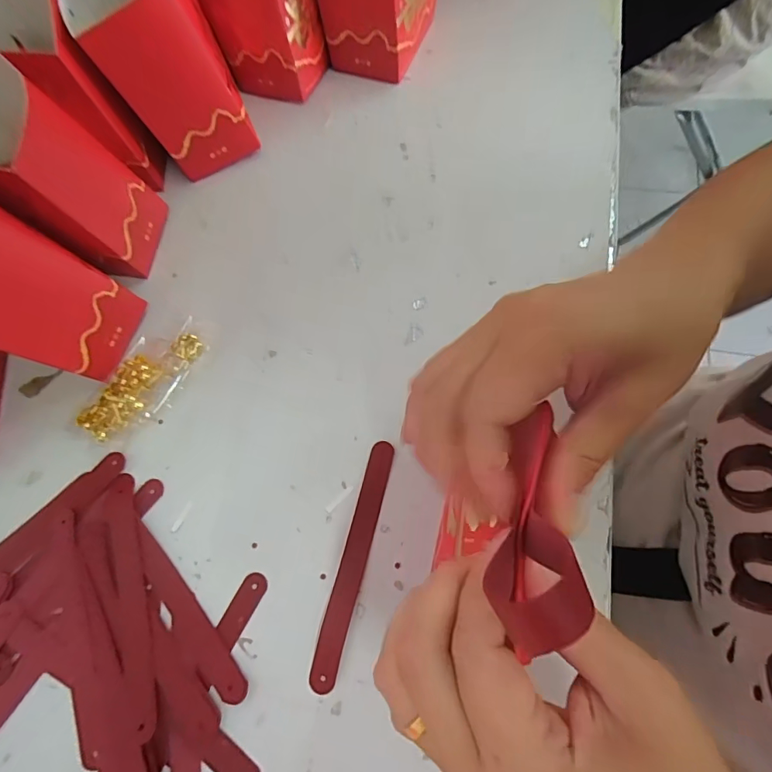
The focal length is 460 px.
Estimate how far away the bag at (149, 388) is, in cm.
29.1
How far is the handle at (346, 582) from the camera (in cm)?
25.1
